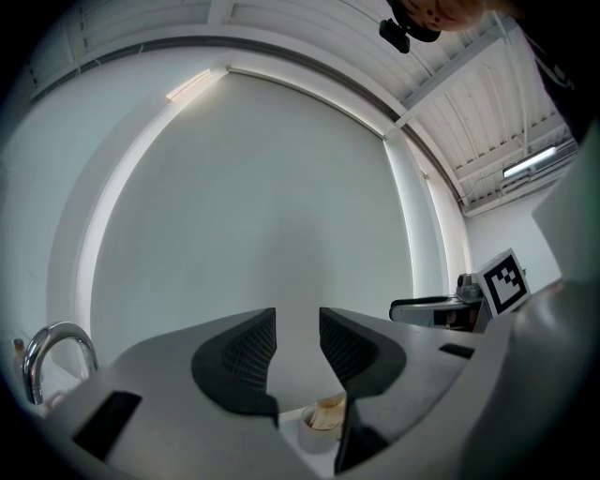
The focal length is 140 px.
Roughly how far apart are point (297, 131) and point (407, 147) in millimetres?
1137

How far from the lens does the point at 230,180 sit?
457 mm

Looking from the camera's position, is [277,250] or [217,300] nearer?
[217,300]

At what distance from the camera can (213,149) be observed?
0.455m

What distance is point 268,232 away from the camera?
1.537ft

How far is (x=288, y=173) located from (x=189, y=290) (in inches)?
21.66

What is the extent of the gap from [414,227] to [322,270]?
846 mm

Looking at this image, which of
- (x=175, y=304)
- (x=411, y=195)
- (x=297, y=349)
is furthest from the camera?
(x=411, y=195)

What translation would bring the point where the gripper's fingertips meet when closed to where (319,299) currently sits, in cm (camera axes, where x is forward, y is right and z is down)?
(36.9, 5.8, 16.2)

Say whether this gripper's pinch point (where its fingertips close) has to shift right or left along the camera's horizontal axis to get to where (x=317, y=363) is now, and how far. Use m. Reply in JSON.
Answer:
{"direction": "right", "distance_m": 0.051}

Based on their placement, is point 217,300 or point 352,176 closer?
point 217,300

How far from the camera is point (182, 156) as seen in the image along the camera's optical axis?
398 millimetres

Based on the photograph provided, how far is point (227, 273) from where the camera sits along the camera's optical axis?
38.5cm

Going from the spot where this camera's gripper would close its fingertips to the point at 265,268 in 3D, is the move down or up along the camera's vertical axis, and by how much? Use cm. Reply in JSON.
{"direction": "down", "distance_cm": 4.0}

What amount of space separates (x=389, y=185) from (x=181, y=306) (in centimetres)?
131.6

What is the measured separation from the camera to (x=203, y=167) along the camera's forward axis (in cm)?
42.6

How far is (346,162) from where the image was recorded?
75.9 cm

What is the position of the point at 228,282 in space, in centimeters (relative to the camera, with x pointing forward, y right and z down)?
(37.9, -21.2, 12.7)

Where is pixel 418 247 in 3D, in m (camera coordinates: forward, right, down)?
(0.818, 0.820, 0.054)

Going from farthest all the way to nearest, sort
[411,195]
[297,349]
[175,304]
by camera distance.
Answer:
1. [411,195]
2. [297,349]
3. [175,304]

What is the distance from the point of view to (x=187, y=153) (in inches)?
16.04

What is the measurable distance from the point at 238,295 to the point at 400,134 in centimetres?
185.1

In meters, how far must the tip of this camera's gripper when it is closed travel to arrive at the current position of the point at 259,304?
0.347

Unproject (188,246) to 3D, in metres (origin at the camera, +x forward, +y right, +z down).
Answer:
(0.356, -0.332, 0.020)

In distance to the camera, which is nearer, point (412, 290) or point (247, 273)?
point (247, 273)

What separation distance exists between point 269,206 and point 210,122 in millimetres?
522

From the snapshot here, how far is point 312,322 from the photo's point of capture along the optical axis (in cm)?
44.5
